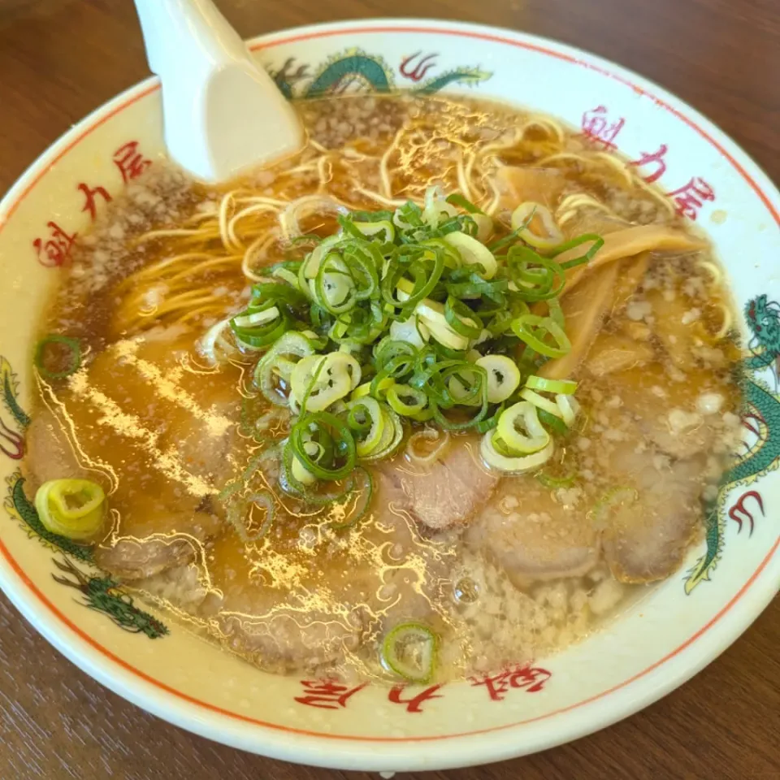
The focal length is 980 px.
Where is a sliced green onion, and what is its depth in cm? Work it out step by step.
Position in the image: (513, 460)
Endpoints: (480, 452), (547, 461)
Apparent span = sqrt((547 - 480)**2 + (461 - 452)**2) = 68 px
Real span ~ 1.6 cm
Depth = focal length * real span / apparent span = 980 * 1.6 / 68 = 23.1 cm
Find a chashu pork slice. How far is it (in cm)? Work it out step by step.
Position in the image: (438, 485)
Endpoints: (378, 490), (498, 480)
Apparent span = sqrt((498 - 378)**2 + (490 - 480)**2) = 120 px
Real span ~ 2.9 cm
Depth = focal length * real span / apparent span = 980 * 2.9 / 120 = 23.7 cm
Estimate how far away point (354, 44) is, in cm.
30.0
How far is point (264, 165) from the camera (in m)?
0.298
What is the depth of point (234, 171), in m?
0.293
